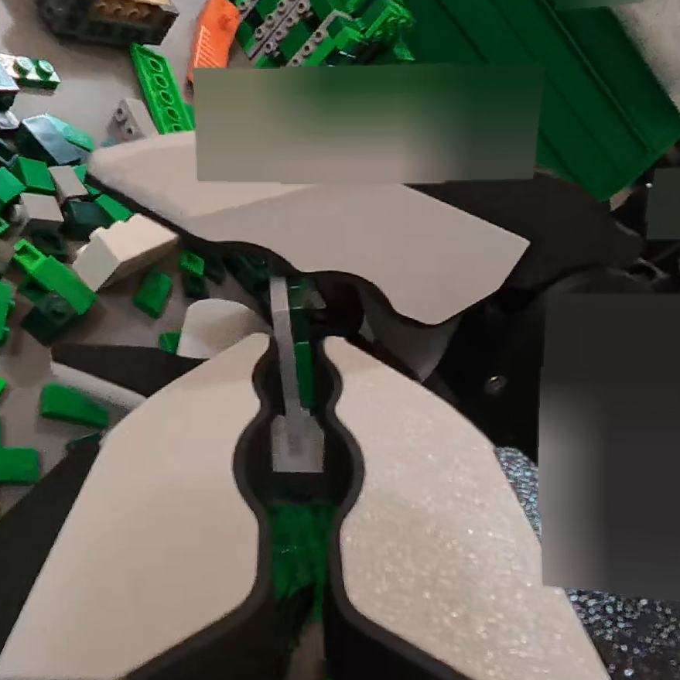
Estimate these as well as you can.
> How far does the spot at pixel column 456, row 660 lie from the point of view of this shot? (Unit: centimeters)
6.4 cm
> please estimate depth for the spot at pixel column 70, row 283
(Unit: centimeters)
15.9 cm
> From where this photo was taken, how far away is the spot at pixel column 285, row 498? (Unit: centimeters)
16.4 cm
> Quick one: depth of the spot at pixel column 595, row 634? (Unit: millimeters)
68 mm
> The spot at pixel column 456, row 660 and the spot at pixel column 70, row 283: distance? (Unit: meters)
0.135 m
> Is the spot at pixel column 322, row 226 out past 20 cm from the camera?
Nope
